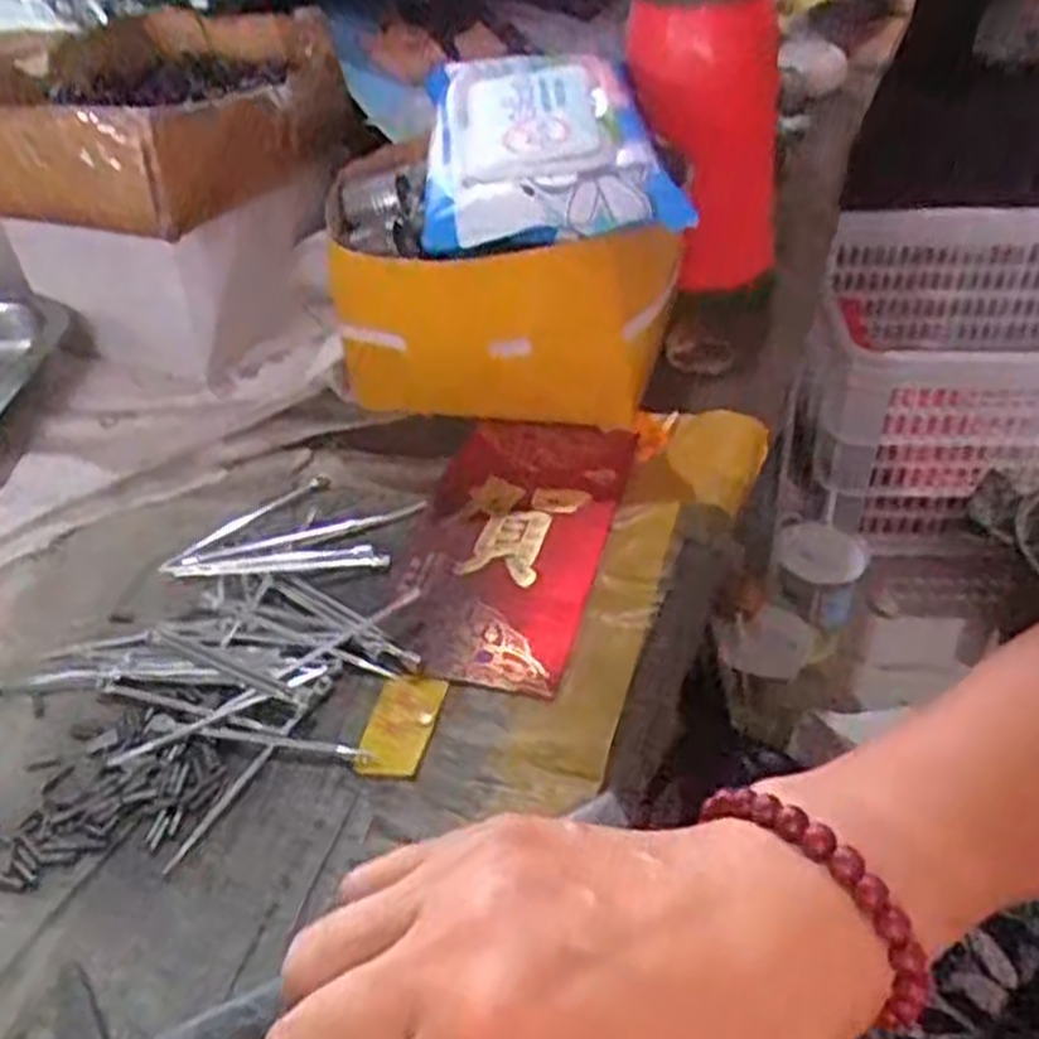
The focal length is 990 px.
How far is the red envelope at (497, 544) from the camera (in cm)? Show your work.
Edges: (541, 424), (457, 681)
Actual span ≈ 11.7 cm
Span in the image = √((541 - 457)² + (681 - 424)²) = 270 px
Distance = focal length · actual span / span in the image = 990 · 11.7 / 270 = 42.9 cm
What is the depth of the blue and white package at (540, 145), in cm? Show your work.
Edges: (424, 211), (697, 213)
Actual span ≈ 12.3 cm
Span in the image = √((697 - 424)² + (213 - 211)²) = 273 px
Distance = focal length · actual span / span in the image = 990 · 12.3 / 273 = 44.6 cm
